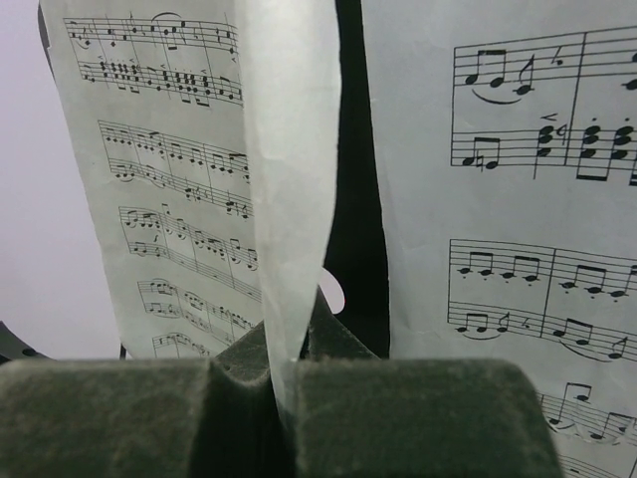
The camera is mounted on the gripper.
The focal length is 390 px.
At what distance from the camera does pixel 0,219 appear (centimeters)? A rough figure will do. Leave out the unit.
52
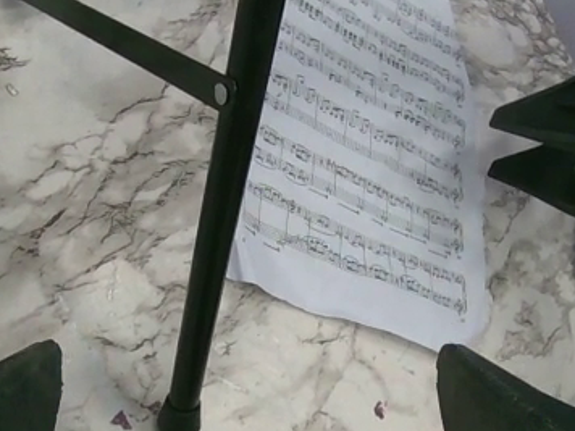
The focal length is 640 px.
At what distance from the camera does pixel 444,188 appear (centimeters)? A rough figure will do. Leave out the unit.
46
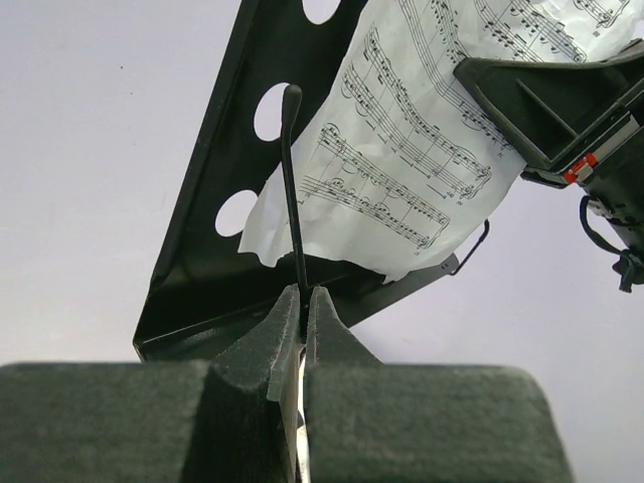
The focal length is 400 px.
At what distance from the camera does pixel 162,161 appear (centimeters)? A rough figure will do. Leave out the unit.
56
